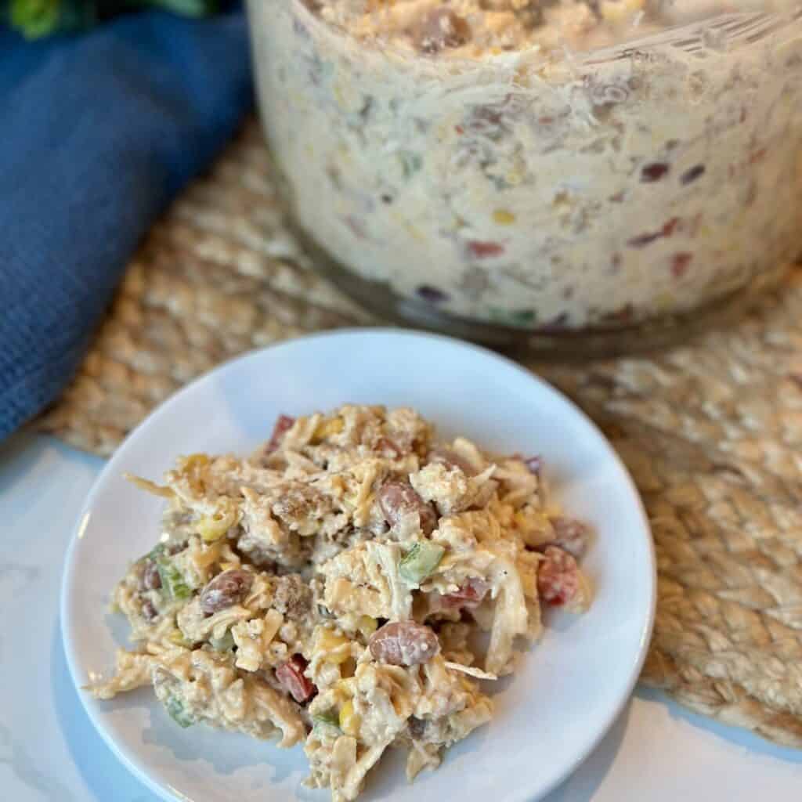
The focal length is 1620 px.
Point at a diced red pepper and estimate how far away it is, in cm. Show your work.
Pixel: (558, 577)
Edge pixels: (555, 546), (559, 606)
Apparent size = sqrt((559 - 555)^2 + (606 - 546)^2) = 60 px
Real size: about 1.6 cm
Distance from the camera = focal length * real size / apparent size = 1620 * 1.6 / 60 = 43.2 cm
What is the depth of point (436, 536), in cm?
40.7
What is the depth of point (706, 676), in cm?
43.7
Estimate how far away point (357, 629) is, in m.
0.41
